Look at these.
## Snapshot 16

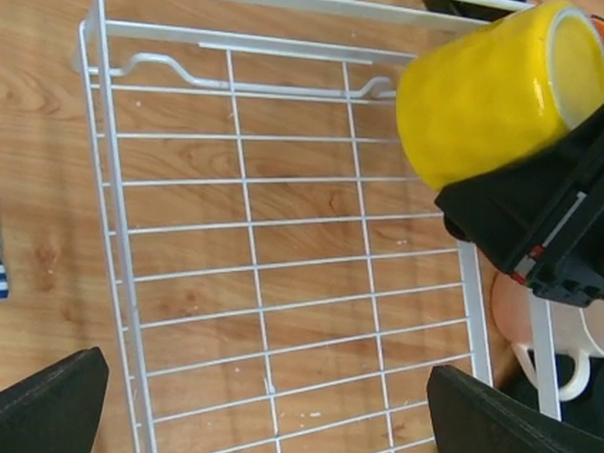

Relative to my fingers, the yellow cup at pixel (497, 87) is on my right.
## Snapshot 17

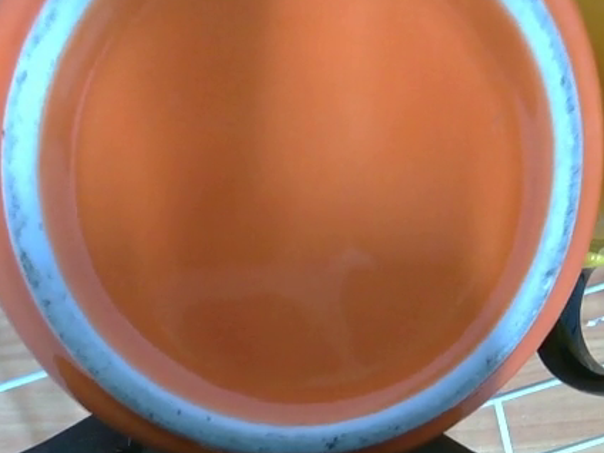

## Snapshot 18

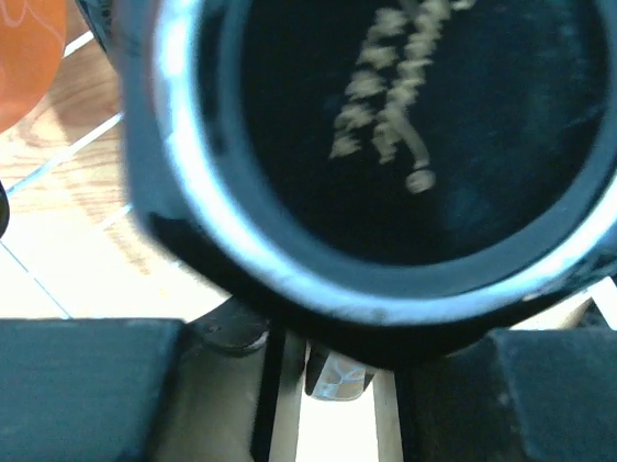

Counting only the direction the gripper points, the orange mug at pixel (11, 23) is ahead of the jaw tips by 27 mm.
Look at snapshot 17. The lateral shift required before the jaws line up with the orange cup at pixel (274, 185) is 2 mm right.
